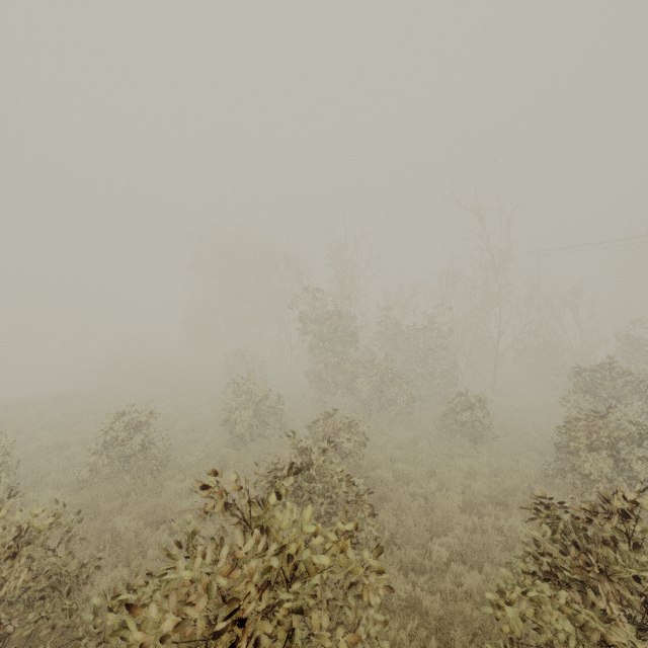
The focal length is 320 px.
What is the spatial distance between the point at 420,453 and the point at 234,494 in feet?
22.2

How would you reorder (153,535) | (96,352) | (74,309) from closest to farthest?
(153,535)
(96,352)
(74,309)

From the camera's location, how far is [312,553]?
303 cm

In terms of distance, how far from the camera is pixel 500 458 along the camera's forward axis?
36.4 feet

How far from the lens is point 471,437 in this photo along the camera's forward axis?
12492 mm

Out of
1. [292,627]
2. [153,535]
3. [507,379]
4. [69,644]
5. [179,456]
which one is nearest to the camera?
[292,627]

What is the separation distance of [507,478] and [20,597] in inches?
431

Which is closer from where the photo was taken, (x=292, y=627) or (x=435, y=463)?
(x=292, y=627)

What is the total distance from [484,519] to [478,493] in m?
1.26

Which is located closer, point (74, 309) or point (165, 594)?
point (165, 594)

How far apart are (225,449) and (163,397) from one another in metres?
8.04

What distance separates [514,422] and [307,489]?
12.3 metres

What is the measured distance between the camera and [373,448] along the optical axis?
11.7 meters

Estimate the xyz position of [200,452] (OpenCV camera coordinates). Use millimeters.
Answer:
(-4375, 4555, 11523)

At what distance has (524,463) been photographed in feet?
33.4

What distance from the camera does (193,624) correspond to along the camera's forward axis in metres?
2.85

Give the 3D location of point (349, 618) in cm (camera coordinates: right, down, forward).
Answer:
(30, 342, 377)

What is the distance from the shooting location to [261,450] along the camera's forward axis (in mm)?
11945

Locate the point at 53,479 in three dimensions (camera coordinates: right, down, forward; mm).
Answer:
(-7295, 4186, 8727)

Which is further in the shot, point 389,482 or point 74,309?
point 74,309
